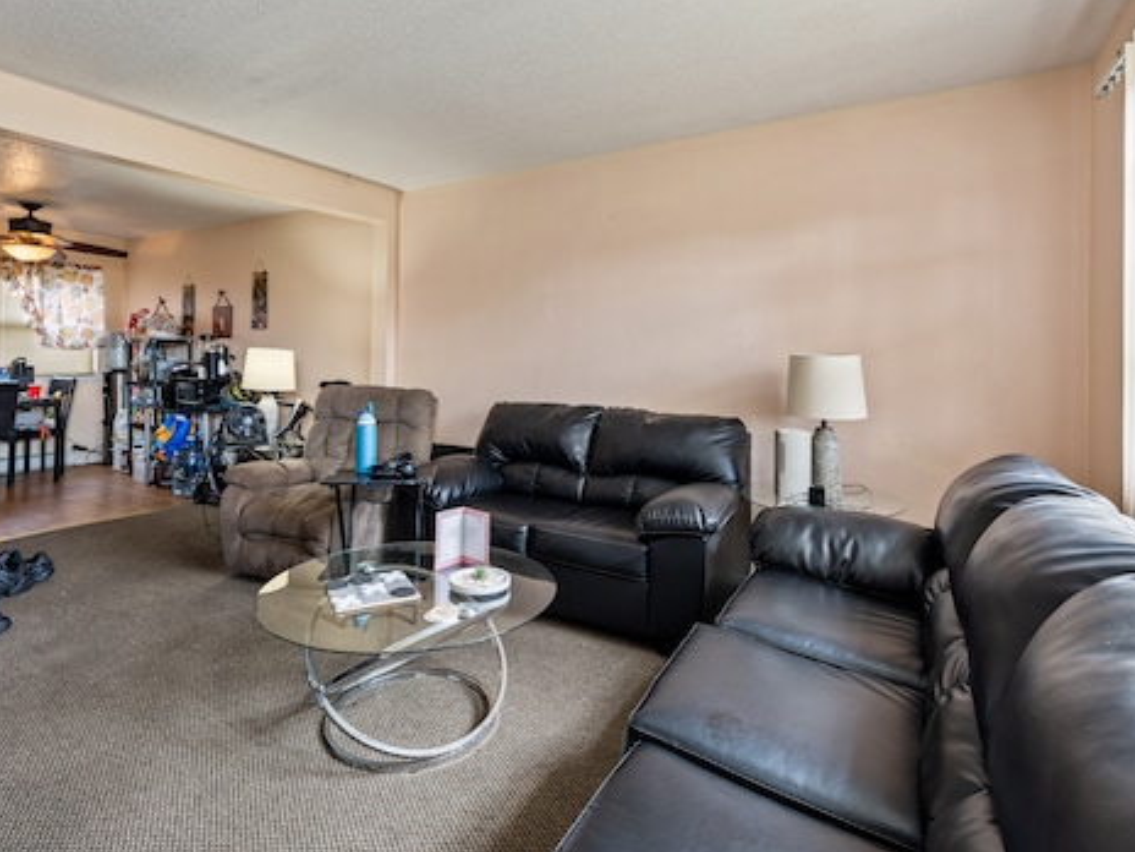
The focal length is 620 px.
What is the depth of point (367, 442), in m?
3.008
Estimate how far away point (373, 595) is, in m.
2.031
